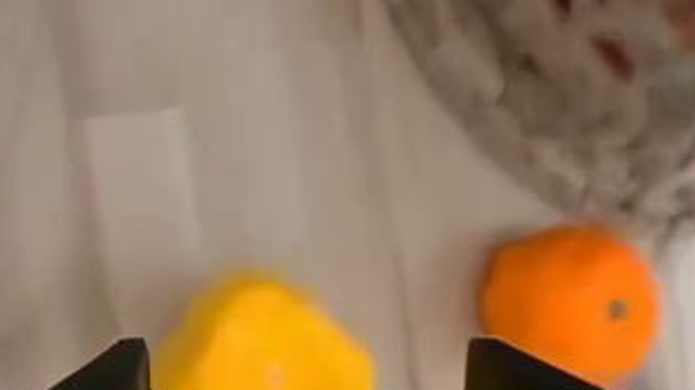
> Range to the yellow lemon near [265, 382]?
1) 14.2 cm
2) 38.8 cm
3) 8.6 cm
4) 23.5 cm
4)
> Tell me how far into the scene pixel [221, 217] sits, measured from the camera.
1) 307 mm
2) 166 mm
1)
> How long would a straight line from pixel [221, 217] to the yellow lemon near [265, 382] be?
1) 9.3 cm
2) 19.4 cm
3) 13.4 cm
1)
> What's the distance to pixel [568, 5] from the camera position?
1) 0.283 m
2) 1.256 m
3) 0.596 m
1)
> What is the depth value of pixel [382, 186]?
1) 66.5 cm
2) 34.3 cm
2)
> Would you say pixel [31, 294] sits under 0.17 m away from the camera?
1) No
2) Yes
1)
